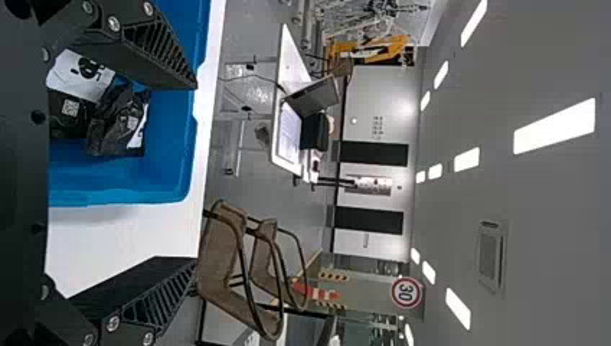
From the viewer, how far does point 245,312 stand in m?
1.318

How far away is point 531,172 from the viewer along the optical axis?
321.2cm

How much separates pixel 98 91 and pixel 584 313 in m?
3.247

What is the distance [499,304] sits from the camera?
144.01 inches

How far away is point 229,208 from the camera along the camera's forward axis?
1.520m

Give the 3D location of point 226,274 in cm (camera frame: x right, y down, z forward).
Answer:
(-43.0, 53.1, 160.8)

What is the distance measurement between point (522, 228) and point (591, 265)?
1.010 meters

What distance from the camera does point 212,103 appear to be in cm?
64.3

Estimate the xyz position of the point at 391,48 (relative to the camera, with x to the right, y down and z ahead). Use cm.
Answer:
(165.8, -253.2, 640.1)

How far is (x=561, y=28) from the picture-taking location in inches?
113.95

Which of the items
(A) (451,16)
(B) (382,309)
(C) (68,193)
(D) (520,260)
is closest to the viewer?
(C) (68,193)

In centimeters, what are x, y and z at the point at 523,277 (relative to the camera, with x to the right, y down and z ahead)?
(219.4, 109.1, 318.9)

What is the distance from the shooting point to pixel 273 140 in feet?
4.111

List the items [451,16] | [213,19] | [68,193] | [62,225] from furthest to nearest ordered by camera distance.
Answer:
[451,16], [213,19], [62,225], [68,193]

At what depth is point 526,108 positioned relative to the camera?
3.394m

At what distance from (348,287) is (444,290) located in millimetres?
2610

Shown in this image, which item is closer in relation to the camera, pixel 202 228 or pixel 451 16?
pixel 202 228

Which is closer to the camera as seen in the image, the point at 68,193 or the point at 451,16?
the point at 68,193

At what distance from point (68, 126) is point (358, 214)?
8977 mm

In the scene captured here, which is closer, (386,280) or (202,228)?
(202,228)

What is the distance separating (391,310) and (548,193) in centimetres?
553.6

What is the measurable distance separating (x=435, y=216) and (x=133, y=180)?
721.3cm

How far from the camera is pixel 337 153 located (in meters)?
8.735
